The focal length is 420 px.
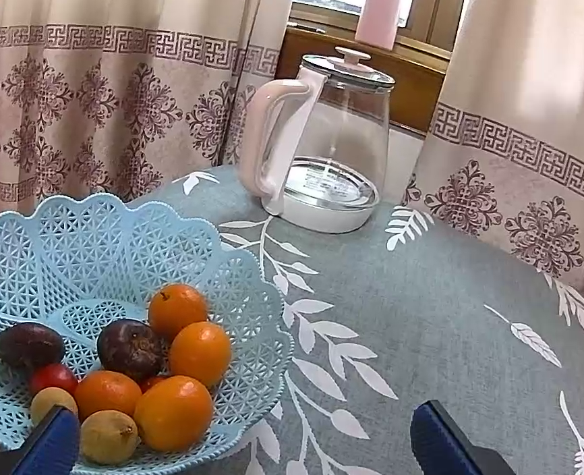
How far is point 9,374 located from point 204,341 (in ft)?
0.40

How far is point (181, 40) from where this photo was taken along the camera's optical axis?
0.62 metres

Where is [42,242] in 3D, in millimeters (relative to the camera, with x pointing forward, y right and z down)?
(259, -177, -1)

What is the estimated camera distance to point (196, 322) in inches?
9.70

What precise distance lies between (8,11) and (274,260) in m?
0.88

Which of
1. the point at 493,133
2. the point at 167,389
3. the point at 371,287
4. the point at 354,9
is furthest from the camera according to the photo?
the point at 354,9

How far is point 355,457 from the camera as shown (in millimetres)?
229

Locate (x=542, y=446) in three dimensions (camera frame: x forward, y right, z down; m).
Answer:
(0.264, 0.213, 0.160)

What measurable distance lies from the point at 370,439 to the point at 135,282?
0.667 feet

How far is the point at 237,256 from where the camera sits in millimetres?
298

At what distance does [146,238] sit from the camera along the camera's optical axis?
12.03 inches

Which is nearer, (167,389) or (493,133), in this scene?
(167,389)

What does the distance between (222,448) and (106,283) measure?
0.17 metres

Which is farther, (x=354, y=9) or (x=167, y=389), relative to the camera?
(x=354, y=9)

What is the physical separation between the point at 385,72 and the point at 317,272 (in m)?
0.40

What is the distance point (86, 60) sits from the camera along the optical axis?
691 millimetres

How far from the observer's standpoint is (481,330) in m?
0.38

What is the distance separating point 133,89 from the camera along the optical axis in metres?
0.70

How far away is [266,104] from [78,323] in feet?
0.88

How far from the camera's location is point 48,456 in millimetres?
79

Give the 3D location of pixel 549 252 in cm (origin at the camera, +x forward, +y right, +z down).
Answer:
(58.5, 42.3, 1.0)

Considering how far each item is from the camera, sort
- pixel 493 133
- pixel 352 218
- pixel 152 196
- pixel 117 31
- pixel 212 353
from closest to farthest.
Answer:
pixel 212 353 → pixel 152 196 → pixel 352 218 → pixel 493 133 → pixel 117 31
